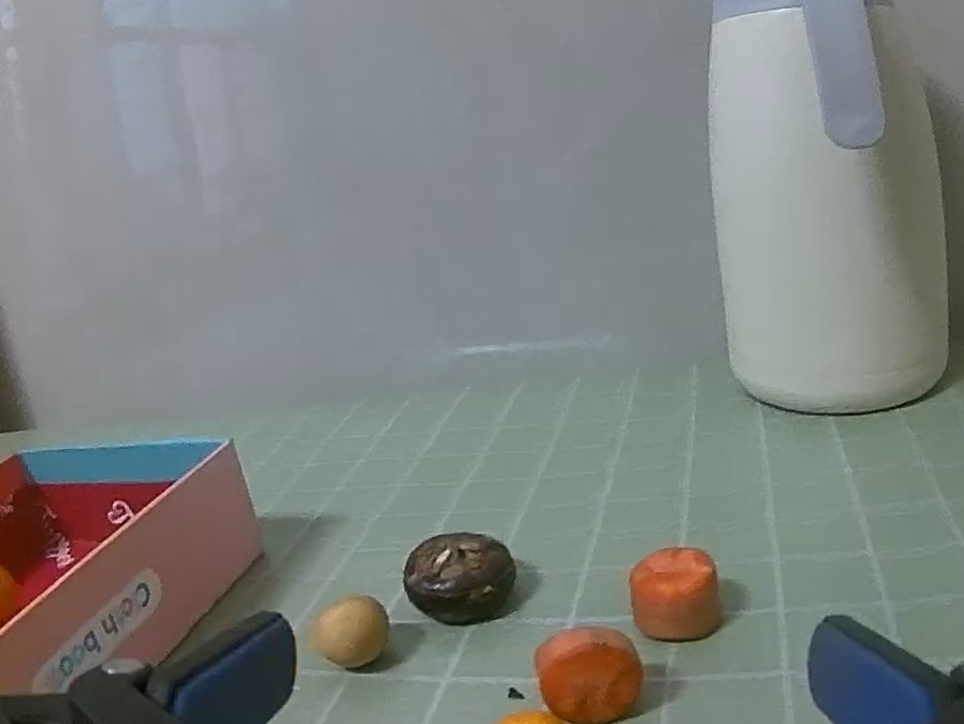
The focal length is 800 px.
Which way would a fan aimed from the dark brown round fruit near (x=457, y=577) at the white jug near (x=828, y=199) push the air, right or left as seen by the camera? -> right
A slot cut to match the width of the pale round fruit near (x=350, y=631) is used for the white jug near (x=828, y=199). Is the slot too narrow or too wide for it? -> too narrow
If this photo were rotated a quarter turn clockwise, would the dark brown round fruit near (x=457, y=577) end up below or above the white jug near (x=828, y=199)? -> above
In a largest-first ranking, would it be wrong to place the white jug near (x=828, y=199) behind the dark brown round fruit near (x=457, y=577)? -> yes
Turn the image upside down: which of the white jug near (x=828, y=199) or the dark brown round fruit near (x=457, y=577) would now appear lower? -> the white jug
